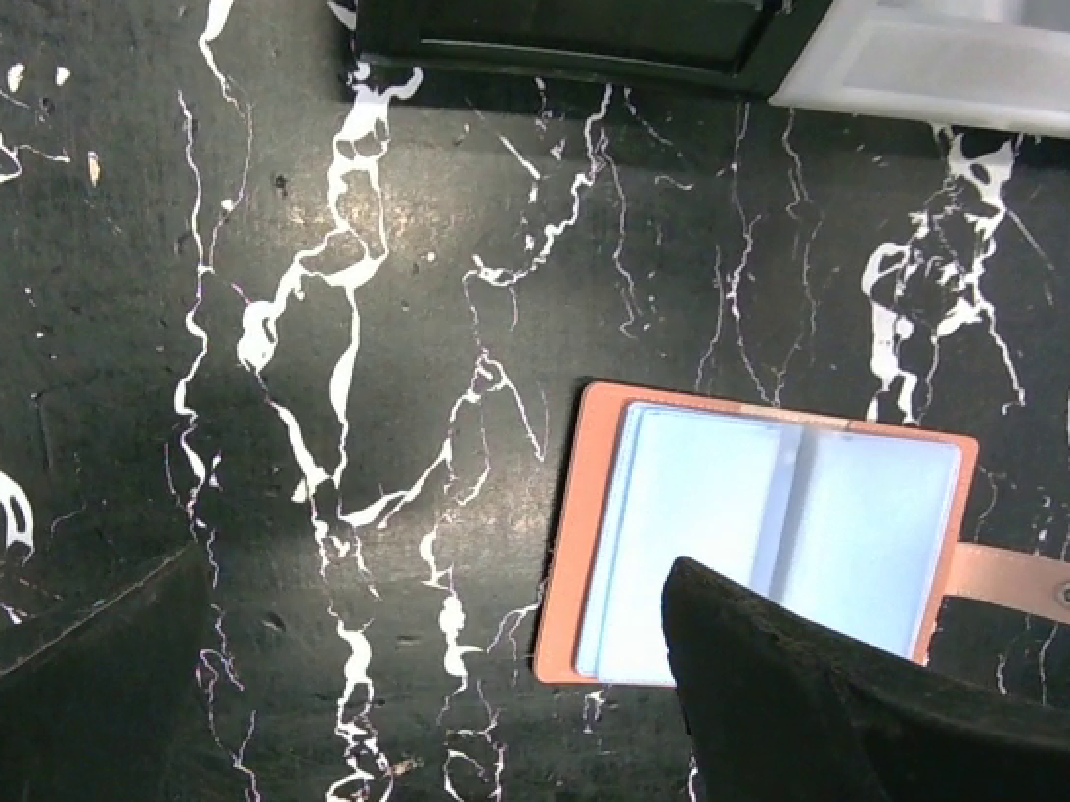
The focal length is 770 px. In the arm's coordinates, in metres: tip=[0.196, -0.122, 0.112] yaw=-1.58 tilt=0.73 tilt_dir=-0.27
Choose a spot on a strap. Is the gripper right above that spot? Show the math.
Strap: pixel (1035, 585)
Going straight down, the gripper lands at: (368, 483)
Gap right in the image ≈ 0.241 m
Gap up in the image ≈ -0.043 m
Image right, in the arm's axes = (cos(yaw), sin(yaw)) = (cos(-1.58), sin(-1.58)) = (-0.009, -1.000)
Image up, in the arm's axes = (-sin(yaw), cos(yaw)) = (1.000, -0.009)
Move = gap right × image right + gap up × image up = 0.241 × (-0.009, -1.000) + (-0.043) × (1.000, -0.009) = (-0.045, -0.241) m
Target = tip + move = (0.196, -0.122) + (-0.045, -0.241) = (0.151, -0.363) m
Length of the move = √((-0.045)² + (-0.241)²) = 0.245 m
Lined up (within 0.02 m)? 0.245 ≥ 0.02, so no
